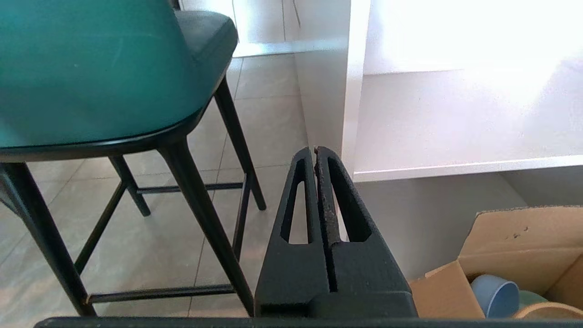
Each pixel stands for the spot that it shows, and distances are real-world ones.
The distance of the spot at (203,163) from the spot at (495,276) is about 100.9 cm.
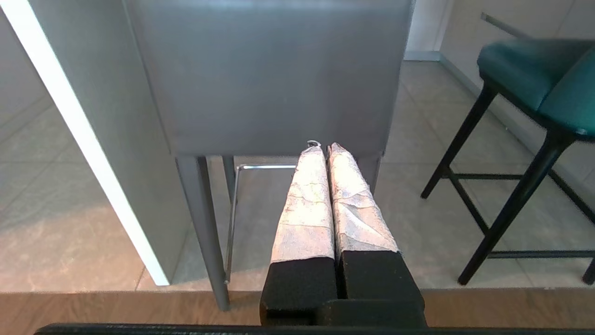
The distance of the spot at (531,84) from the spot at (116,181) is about 91.3 cm.
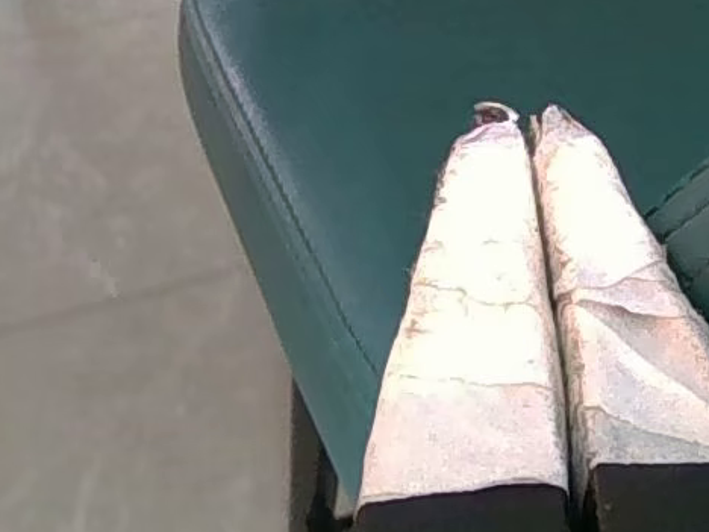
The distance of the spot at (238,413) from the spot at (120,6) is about 82.8 cm.
